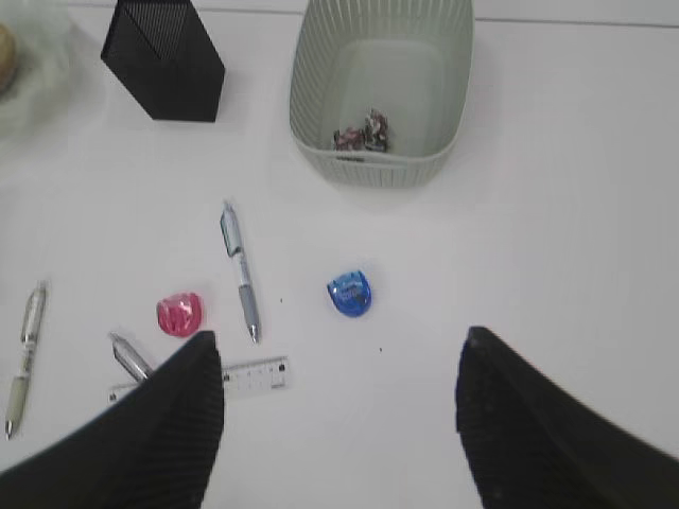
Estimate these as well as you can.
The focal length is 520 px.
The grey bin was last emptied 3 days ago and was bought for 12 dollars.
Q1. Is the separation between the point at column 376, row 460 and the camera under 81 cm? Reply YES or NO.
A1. YES

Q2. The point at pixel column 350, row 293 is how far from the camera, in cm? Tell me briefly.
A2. Somewhere near 47.2 cm.

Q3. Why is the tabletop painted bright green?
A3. It isn't green; the tabletop is white.

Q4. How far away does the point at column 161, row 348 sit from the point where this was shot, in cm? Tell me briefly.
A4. I'd estimate 49.1 cm.

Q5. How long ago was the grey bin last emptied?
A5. The grey bin was last emptied 3 days ago.

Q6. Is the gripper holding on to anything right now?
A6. No, the gripper's jaws are open with nothing between them.

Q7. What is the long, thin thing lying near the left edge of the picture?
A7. A pen

